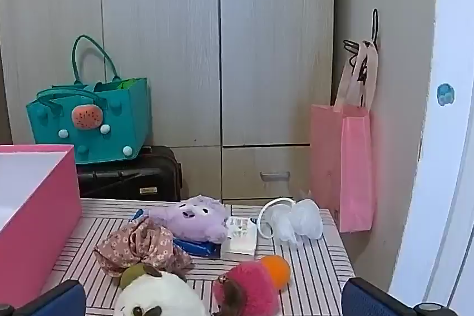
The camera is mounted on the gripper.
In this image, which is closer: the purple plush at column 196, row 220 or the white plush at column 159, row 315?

The white plush, by the look of it.

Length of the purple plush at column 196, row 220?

close to 9.5 cm

